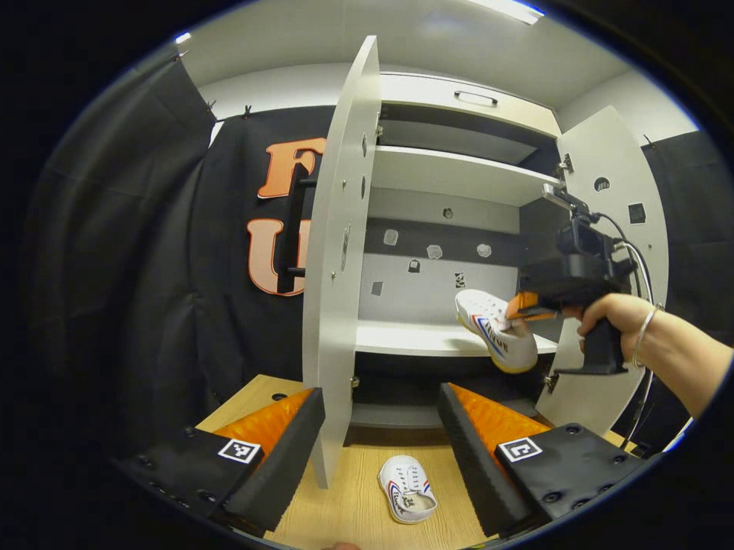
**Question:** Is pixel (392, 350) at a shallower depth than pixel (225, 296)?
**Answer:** Yes

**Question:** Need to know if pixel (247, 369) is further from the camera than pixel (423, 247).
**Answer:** Yes

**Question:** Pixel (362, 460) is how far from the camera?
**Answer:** Depth: 15.8 inches.

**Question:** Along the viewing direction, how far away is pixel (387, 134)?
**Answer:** The camera is 24.3 inches from pixel (387, 134).

